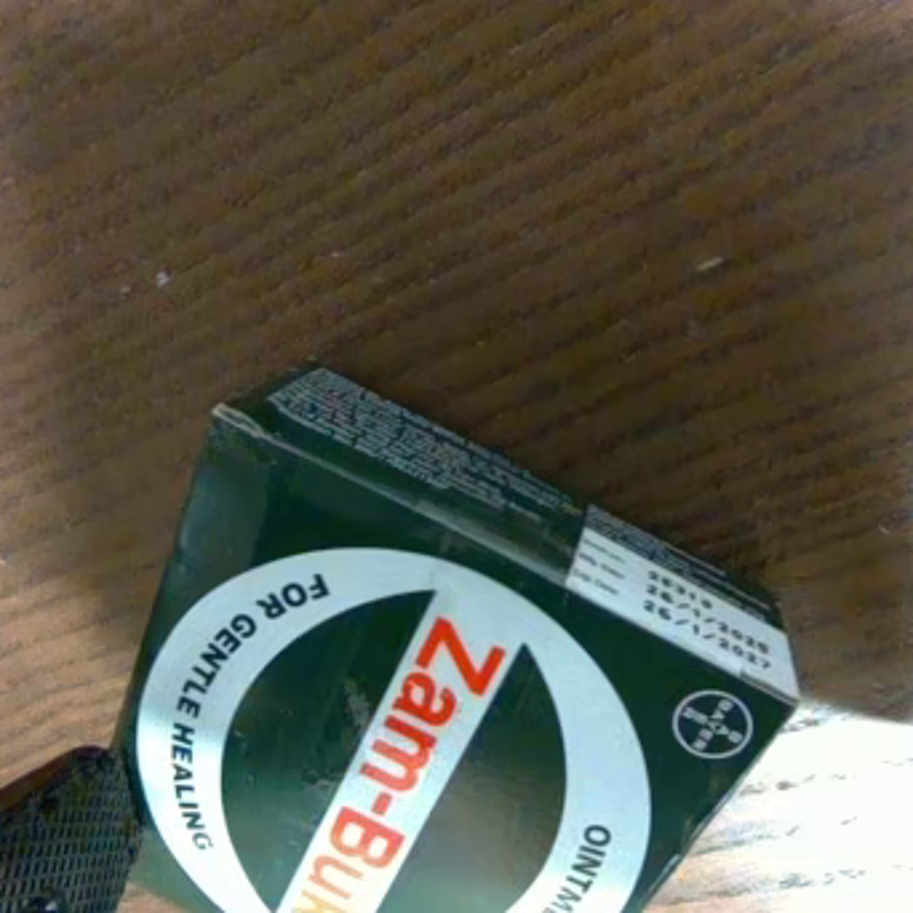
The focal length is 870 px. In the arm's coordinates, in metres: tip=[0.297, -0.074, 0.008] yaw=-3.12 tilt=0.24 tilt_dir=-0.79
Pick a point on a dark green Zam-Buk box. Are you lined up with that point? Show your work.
Dark green Zam-Buk box: pixel (465, 692)
Where the gripper would land: (513, 787)
Gap right in the picture ≈ -0.004 m
Gap up in the picture ≈ 0.015 m
Picture right, in the arm's axes = (cos(yaw), sin(yaw)) = (cos(-3.12), sin(-3.12)) = (-1.000, -0.022)
Picture up, in the arm's axes = (-sin(yaw), cos(yaw)) = (0.022, -1.000)
Move = gap right × picture right + gap up × picture up = -0.004 × (-1.000, -0.022) + 0.015 × (0.022, -1.000) = (0.004, -0.015) m
Goal = tip + move = (0.297, -0.074) + (0.004, -0.015) = (0.301, -0.089) m
Length of the move = √(0.004² + (-0.015)²) = 0.016 m
Lined up (within 0.02 m)? 0.016 < 0.02, so yes
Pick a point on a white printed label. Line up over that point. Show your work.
White printed label: pixel (636, 588)
Where the gripper would land: (513, 787)
Gap right in the picture ≈ 0.012 m
Gap up in the picture ≈ 0.025 m
Picture right, in the arm's axes = (cos(yaw), sin(yaw)) = (cos(-3.12), sin(-3.12)) = (-1.000, -0.022)
Picture up, in the arm's axes = (-sin(yaw), cos(yaw)) = (0.022, -1.000)
Move = gap right × picture right + gap up × picture up = 0.012 × (-1.000, -0.022) + 0.025 × (0.022, -1.000) = (-0.011, -0.025) m
Goal = tip + move = (0.297, -0.074) + (-0.011, -0.025) = (0.286, -0.099) m
Length of the move = √((-0.011)² + (-0.025)²) = 0.027 m
Lined up already (within 0.02 m)? 0.027 ≥ 0.02, so no
